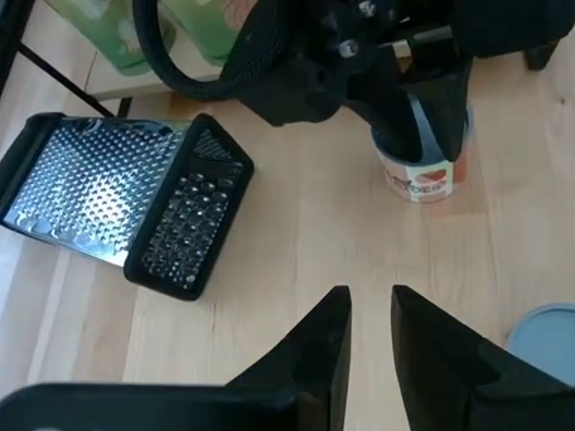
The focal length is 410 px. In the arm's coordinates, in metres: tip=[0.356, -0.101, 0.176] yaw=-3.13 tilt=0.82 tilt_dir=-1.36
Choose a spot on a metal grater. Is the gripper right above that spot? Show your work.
Metal grater: pixel (83, 198)
Going straight down, the gripper lands at: (403, 376)
Error right in the picture ~ -0.223 m
Error up in the picture ~ 0.123 m
Picture right, in the arm's axes = (cos(yaw), sin(yaw)) = (cos(-3.13), sin(-3.13)) = (-1.000, -0.012)
Picture up, in the arm's axes = (-sin(yaw), cos(yaw)) = (0.012, -1.000)
Move = error right * picture right + error up * picture up = -0.223 * (-1.000, -0.012) + 0.123 * (0.012, -1.000) = (0.224, -0.120) m
Target = tip + move = (0.356, -0.101) + (0.224, -0.120) = (0.580, -0.221) m
Length of the move = sqrt(0.224**2 + (-0.120)**2) = 0.254 m
Lined up (within 0.02 m)? 0.254 >= 0.02, so no
